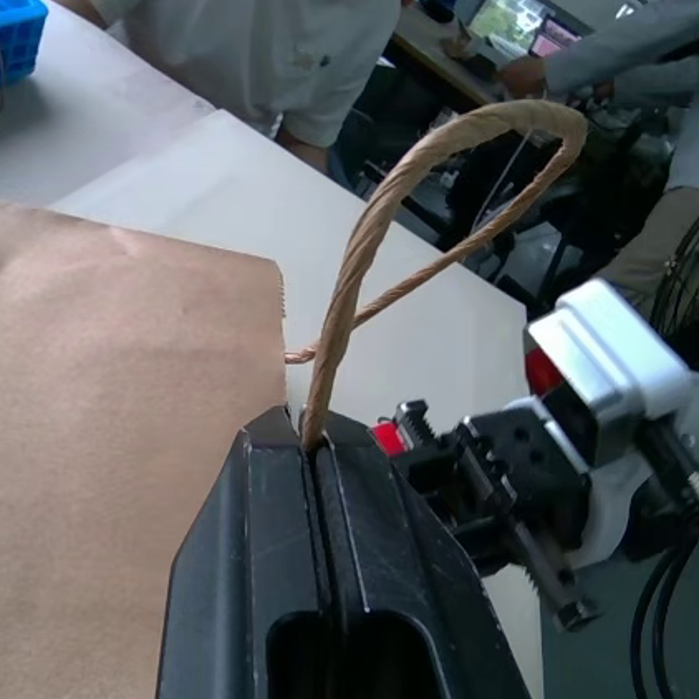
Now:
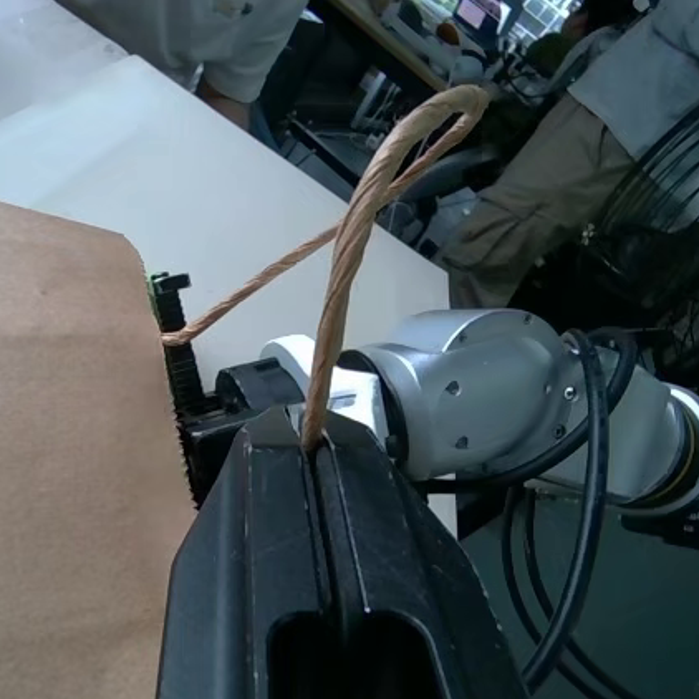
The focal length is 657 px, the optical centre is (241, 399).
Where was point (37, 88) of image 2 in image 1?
[136, 143]
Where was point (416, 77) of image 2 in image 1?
hidden
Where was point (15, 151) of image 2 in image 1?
[119, 199]
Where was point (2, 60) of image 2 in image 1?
[106, 119]
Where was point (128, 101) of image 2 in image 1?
[216, 151]
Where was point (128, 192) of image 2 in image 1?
[218, 233]
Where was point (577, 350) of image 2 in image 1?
moved
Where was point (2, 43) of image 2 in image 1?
[106, 105]
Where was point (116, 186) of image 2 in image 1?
[208, 227]
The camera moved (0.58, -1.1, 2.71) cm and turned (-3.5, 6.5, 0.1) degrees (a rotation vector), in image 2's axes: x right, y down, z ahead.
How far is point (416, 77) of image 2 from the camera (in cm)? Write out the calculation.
Match in image 1: hidden, so can't triangulate
Estimated depth ~ 119.3 cm
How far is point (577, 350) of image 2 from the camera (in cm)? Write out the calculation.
Match in image 1: it moved, so can't triangulate
Estimated depth ~ 25.7 cm
